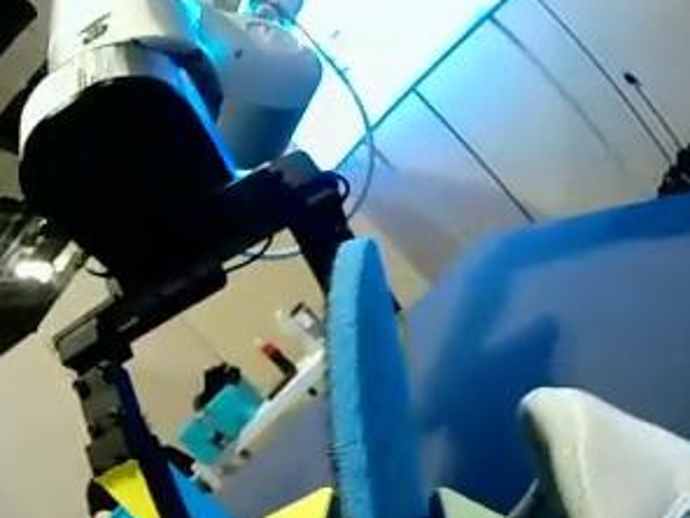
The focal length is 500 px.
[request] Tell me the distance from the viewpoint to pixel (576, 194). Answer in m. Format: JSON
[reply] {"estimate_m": 2.091}
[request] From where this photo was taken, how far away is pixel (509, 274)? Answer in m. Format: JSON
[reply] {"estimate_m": 0.646}
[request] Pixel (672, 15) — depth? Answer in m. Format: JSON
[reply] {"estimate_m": 1.947}
